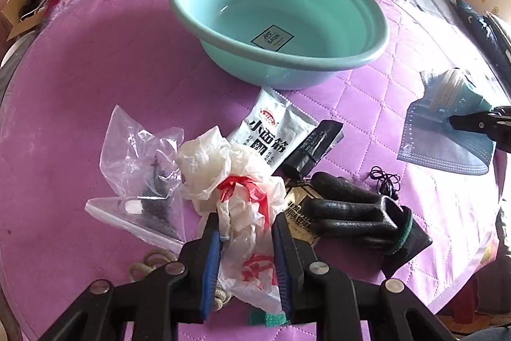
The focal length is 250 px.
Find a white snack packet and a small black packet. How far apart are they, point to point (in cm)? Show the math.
White snack packet: pixel (274, 132), depth ~ 25.8 cm
Small black packet: pixel (314, 144), depth ~ 25.0 cm
Offset across the image ~ 4.3 cm
Depth offset = 25.8 - 25.0 = 0.8 cm
Distance = sqrt(offset across the image**2 + depth offset**2) = sqrt(4.3**2 + 0.8**2) = 4.4 cm
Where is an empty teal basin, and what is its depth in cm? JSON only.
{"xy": [278, 18], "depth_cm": 35.2}
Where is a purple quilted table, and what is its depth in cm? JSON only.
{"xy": [94, 71], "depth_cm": 28.4}
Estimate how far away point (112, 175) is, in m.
0.198
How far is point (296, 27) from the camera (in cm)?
34.7
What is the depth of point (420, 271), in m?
0.227
